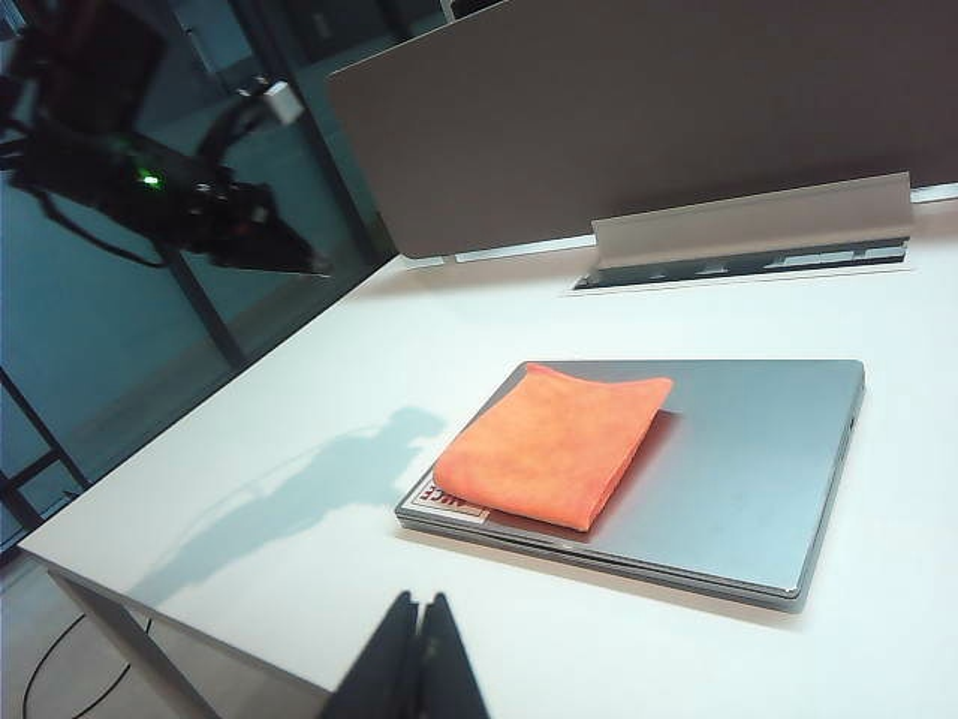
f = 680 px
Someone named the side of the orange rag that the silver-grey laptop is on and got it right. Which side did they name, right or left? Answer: Right
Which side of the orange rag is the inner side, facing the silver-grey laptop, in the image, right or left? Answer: Right
